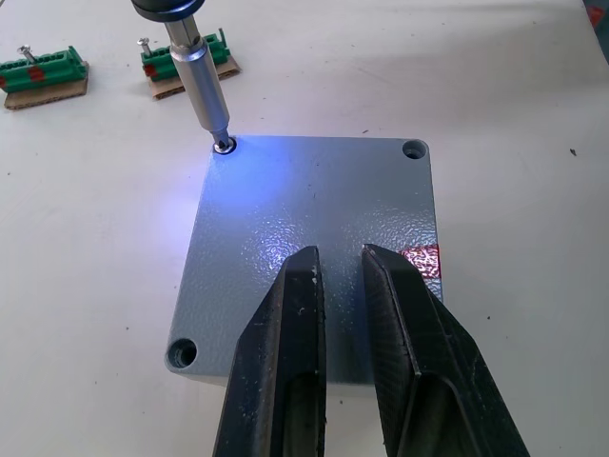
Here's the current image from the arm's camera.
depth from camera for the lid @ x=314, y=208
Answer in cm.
11.5cm.
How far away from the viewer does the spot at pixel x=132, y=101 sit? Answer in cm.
21.7cm.
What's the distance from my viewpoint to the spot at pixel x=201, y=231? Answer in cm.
11.2cm.
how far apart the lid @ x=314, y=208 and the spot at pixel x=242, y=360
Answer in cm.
5.9cm.
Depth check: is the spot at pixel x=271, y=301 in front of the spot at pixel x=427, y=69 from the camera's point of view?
Yes.
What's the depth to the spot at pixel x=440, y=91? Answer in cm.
20.9cm.
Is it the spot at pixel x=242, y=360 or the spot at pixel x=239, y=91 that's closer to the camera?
The spot at pixel x=242, y=360.
